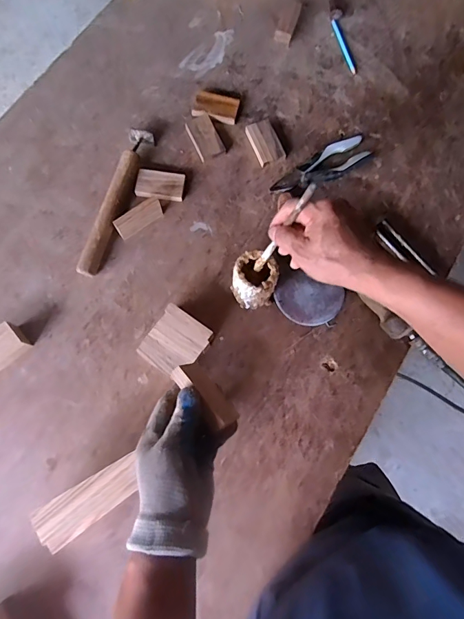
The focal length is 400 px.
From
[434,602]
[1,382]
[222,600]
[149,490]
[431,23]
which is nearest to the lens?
[434,602]

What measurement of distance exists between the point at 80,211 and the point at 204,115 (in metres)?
0.28

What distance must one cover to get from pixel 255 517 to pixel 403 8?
0.99 m

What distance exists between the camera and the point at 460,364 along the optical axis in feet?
1.27

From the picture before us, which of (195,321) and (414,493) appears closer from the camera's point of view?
(195,321)

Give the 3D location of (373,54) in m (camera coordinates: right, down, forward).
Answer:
(0.278, -0.502, 0.789)

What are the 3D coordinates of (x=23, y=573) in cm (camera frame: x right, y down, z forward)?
(-29.2, 36.7, 55.9)

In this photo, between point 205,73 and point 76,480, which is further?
point 205,73

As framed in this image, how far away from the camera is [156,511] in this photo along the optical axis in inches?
14.38

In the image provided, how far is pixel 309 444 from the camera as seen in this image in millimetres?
607

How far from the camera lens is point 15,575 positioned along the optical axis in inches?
22.26

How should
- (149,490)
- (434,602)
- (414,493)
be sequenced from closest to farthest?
(434,602)
(149,490)
(414,493)

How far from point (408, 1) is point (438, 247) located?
21.19 inches

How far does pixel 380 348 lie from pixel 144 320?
0.38 meters

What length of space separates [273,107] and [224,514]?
2.309ft

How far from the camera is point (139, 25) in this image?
0.77m

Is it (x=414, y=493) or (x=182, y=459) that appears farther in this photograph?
(x=414, y=493)

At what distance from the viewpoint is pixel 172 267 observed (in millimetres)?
675

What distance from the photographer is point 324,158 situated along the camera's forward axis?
71.6cm

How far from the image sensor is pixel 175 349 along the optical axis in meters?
0.60

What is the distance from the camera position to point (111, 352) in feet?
2.08

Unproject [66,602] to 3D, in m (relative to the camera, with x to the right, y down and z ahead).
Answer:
(-0.230, 0.407, 0.556)

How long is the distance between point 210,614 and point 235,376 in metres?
0.33
